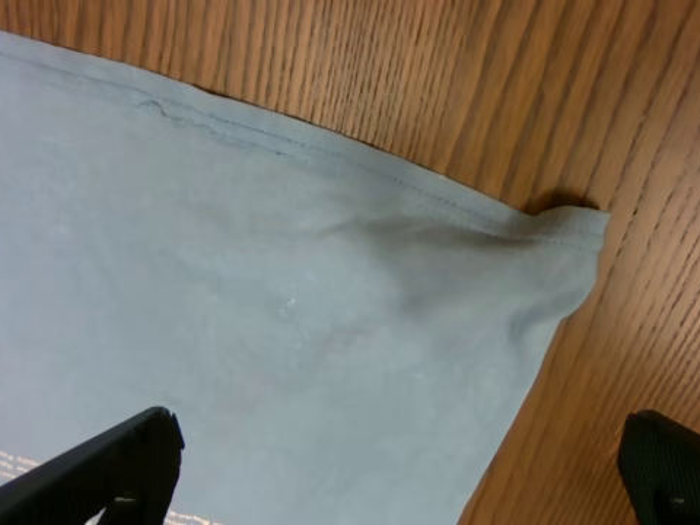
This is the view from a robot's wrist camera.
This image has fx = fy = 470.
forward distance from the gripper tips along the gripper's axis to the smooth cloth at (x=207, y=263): 12.7 centimeters.
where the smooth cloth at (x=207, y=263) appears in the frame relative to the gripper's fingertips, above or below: Above.
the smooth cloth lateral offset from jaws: Left by 9.0 centimeters.
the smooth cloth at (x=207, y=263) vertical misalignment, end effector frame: Down by 2.1 centimeters.
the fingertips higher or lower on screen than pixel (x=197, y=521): Higher.
